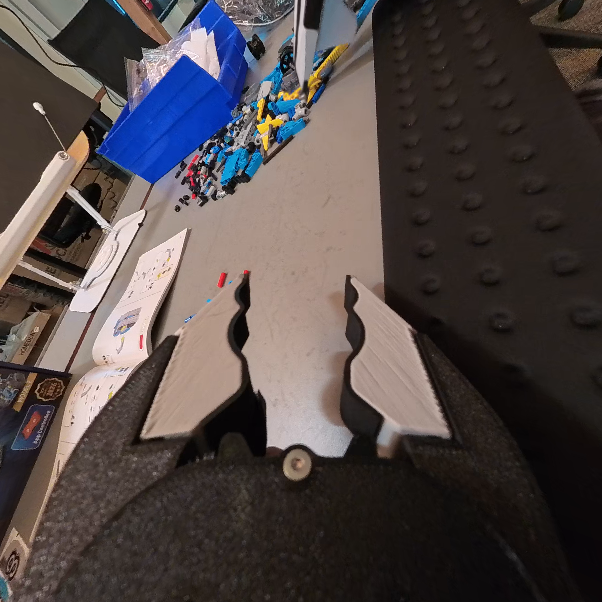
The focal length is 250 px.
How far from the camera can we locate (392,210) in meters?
0.156

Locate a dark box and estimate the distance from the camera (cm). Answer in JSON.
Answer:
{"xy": [26, 423], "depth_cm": 33.1}

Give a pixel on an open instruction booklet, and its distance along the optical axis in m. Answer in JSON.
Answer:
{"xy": [143, 293], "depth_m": 0.343}

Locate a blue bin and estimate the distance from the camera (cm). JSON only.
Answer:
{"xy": [176, 114], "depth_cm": 43.0}

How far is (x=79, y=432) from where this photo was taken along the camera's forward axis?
272 mm

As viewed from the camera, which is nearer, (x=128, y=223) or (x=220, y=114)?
(x=220, y=114)

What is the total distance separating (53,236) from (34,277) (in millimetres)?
567

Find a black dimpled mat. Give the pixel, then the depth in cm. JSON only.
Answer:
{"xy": [488, 195], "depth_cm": 12.6}

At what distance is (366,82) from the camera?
0.857ft

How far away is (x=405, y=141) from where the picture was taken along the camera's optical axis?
171 mm

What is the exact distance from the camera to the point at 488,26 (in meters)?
0.171

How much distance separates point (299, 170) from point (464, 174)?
6.76 inches

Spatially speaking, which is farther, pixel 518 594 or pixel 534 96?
pixel 534 96

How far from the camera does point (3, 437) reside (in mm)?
312

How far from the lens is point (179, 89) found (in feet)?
1.297

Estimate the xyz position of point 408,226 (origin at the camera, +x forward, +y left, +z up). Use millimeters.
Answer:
(145, -62, 43)

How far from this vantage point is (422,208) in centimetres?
14.4

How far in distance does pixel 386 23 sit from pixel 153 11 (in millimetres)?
5839

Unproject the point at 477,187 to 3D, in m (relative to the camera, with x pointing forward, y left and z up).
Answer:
(0.131, -0.091, 0.059)

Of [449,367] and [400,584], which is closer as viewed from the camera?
[400,584]

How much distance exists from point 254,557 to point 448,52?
284 millimetres
